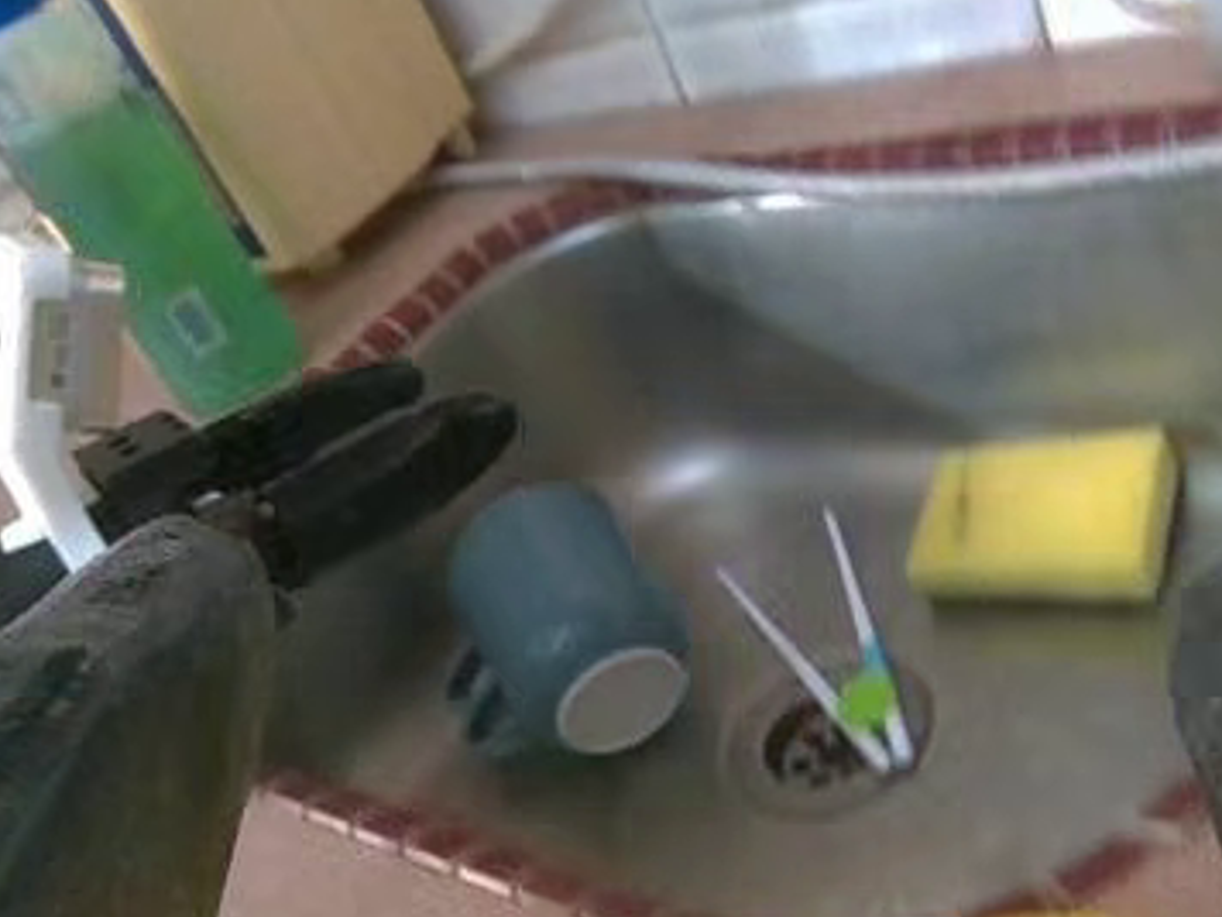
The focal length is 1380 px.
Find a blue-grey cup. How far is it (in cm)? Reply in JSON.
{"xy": [561, 619], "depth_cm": 55.4}
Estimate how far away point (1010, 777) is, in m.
0.478
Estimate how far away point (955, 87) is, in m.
0.556
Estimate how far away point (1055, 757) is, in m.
0.477
